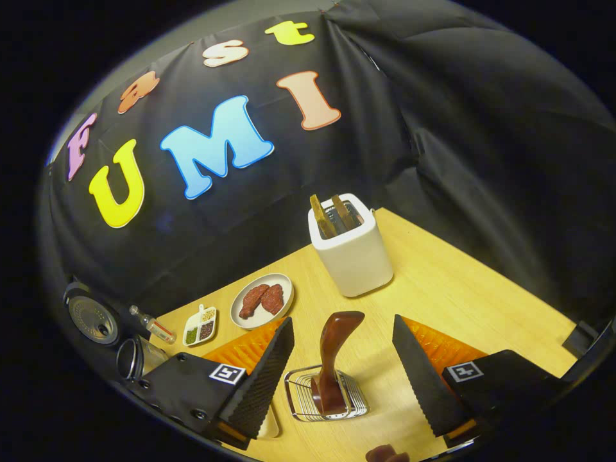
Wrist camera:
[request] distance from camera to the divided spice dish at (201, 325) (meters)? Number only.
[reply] 0.519
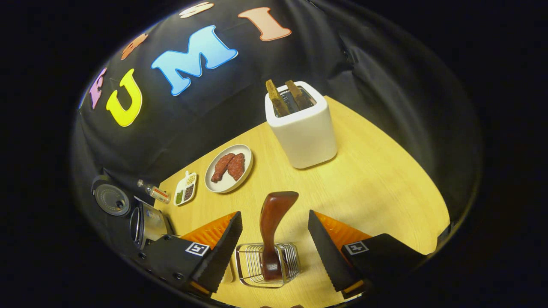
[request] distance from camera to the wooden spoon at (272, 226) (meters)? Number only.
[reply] 0.121
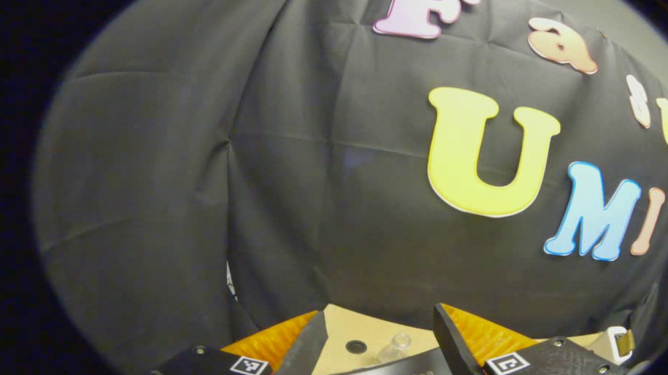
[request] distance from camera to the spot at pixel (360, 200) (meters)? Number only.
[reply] 0.590
